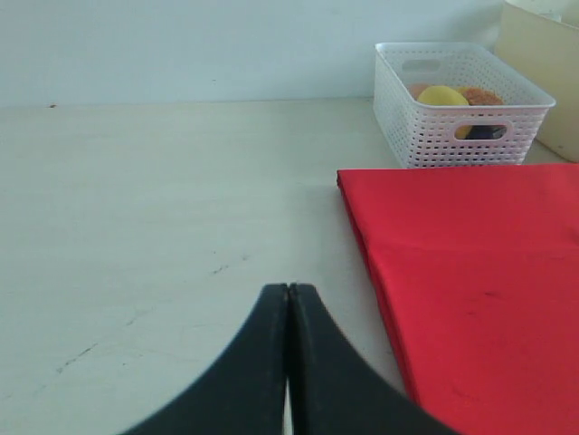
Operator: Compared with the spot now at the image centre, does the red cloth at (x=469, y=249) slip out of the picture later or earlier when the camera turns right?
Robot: Later.
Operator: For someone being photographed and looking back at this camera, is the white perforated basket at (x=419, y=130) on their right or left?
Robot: Left.
